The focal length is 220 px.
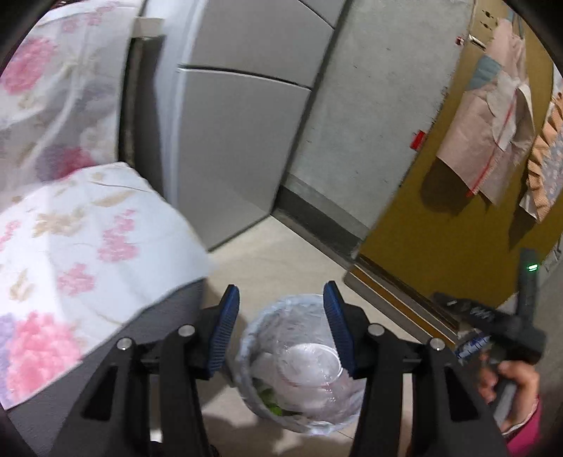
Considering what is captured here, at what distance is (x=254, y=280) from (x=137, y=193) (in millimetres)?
576

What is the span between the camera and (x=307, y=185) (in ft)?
3.072

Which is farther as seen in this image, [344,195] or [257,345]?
[344,195]

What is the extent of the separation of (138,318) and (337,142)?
83.9 cm

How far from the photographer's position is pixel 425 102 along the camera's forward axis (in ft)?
1.653

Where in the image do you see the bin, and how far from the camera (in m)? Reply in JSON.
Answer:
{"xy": [299, 366], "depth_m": 0.396}

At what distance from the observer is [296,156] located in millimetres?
897

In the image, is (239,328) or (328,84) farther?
(328,84)

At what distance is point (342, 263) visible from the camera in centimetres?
94.8

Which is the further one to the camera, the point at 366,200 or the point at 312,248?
the point at 312,248

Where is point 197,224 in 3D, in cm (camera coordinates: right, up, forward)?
(-25.2, 3.9, 62.5)

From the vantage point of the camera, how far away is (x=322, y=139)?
2.617ft

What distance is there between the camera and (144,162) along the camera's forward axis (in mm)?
493

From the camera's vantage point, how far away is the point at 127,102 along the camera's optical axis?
33.8cm

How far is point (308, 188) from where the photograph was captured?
0.937m

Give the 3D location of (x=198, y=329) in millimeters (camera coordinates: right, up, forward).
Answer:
(-33, -37, 77)

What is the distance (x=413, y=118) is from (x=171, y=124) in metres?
0.732

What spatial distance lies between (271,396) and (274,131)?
2.385ft
